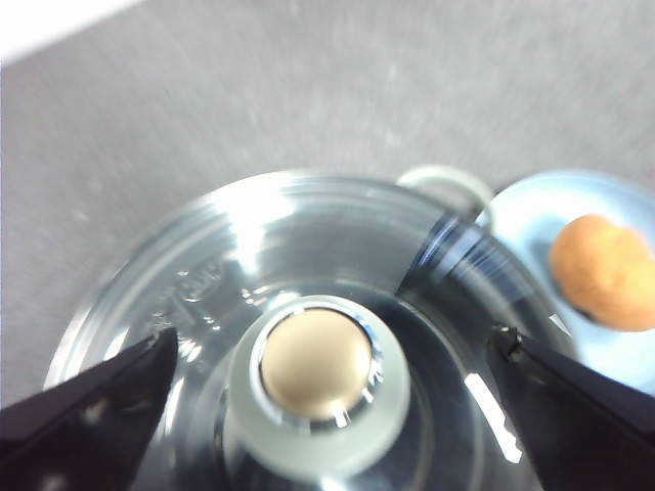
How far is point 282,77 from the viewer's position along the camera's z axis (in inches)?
19.30

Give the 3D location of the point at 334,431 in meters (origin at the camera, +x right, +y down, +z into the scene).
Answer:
(0.000, 0.067, 0.169)

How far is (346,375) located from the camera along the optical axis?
159 mm

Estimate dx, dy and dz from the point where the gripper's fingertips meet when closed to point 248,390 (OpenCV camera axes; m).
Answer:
(-0.033, 0.028, 0.044)

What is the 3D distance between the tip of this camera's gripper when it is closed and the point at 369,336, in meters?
0.038

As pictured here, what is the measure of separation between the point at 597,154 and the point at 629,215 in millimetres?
74

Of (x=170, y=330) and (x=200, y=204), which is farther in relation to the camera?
(x=200, y=204)

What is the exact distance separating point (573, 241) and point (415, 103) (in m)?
0.214

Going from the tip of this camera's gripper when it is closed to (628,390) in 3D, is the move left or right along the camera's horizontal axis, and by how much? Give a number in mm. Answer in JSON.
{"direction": "right", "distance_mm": 59}

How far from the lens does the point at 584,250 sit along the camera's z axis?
0.339 metres

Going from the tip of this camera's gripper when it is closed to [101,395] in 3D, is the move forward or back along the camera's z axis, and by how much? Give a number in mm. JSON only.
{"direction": "back", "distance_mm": 38}

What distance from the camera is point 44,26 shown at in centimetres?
50.6

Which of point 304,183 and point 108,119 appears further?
point 108,119

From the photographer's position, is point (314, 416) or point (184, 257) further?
point (184, 257)

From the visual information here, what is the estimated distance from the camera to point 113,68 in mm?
495

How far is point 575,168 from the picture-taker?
43.8 cm

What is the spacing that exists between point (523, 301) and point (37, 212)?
15.95 inches

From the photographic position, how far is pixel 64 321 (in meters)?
0.370

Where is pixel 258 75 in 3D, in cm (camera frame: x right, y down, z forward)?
(-8.1, -18.1, 49.2)

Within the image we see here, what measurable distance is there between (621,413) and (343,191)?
198 mm

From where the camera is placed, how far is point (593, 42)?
0.514m

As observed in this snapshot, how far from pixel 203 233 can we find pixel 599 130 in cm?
40.4

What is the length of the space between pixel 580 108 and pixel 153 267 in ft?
1.438

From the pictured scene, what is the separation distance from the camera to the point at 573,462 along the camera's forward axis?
0.097 m

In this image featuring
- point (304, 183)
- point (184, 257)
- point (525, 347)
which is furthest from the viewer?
point (304, 183)

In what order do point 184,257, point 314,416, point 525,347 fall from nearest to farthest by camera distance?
1. point 525,347
2. point 314,416
3. point 184,257

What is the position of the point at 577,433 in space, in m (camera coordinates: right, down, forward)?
(0.049, 0.038, 0.095)
